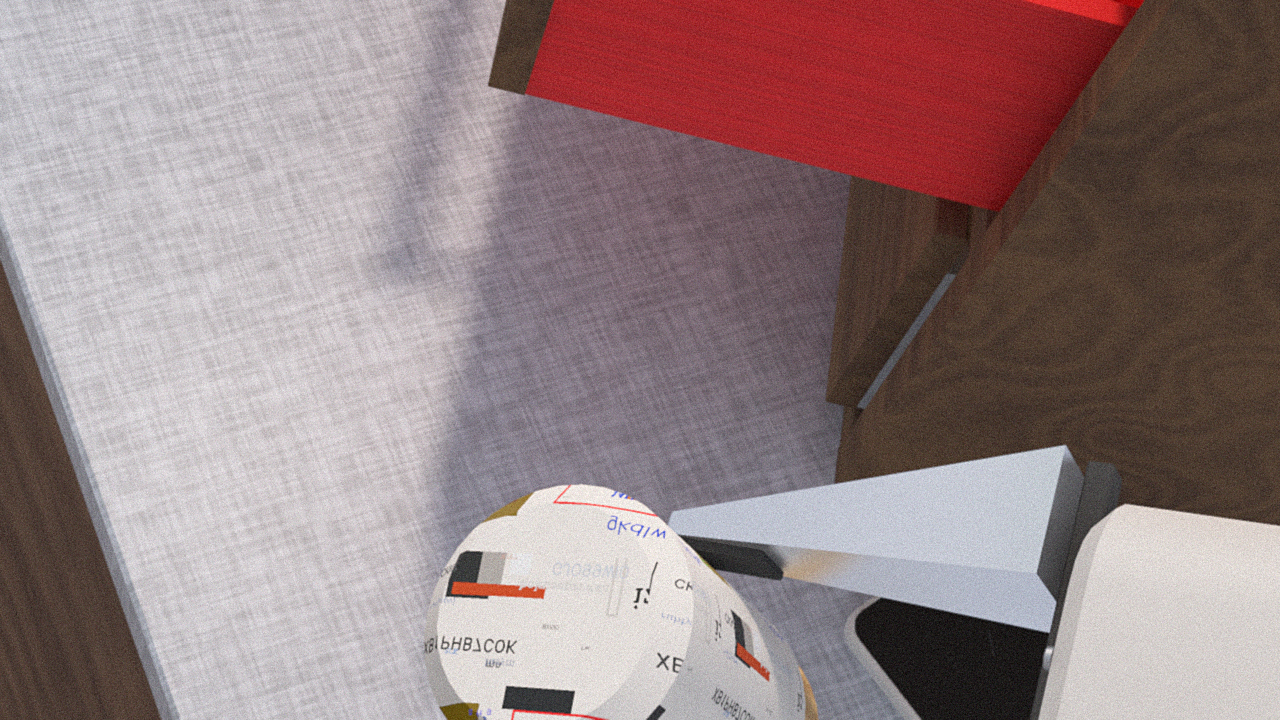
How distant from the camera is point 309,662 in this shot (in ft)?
2.626

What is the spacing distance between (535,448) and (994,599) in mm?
383

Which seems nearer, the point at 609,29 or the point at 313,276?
the point at 609,29

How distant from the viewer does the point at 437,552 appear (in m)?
0.830

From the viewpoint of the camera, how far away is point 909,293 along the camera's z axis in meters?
0.799

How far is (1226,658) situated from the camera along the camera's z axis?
0.443 metres

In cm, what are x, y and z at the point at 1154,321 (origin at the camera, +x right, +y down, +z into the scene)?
(16.6, -1.2, 74.8)

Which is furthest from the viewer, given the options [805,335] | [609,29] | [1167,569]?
[805,335]

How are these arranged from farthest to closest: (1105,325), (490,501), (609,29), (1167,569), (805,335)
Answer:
(805,335), (490,501), (1105,325), (609,29), (1167,569)

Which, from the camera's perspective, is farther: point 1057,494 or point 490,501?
point 490,501

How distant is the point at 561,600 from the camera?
472mm

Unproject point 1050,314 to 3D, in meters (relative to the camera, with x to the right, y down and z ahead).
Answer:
(0.134, -0.015, 0.753)

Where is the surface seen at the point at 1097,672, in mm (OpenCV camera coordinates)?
(89, 61, 451)

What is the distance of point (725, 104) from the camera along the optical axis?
723mm

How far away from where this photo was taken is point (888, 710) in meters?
0.840

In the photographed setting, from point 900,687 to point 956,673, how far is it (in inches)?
0.90

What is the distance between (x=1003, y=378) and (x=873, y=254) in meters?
0.083

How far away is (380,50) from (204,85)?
72 mm

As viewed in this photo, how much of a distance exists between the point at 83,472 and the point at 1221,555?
1.589 feet

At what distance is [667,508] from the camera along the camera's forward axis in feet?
2.816

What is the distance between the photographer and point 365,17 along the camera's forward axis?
931mm

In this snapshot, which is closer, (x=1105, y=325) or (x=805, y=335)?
(x=1105, y=325)

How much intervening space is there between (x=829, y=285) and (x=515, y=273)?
0.127 meters
